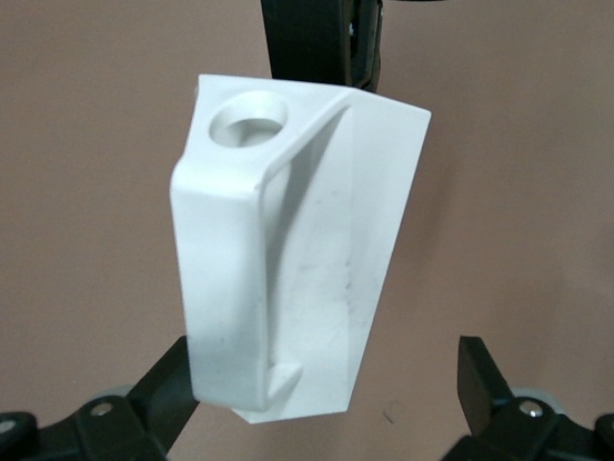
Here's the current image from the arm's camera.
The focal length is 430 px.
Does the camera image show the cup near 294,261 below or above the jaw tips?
In the camera image, the cup near 294,261 is above the jaw tips.
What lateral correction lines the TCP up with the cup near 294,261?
It comes to 10 mm left.
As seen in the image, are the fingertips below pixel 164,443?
No.
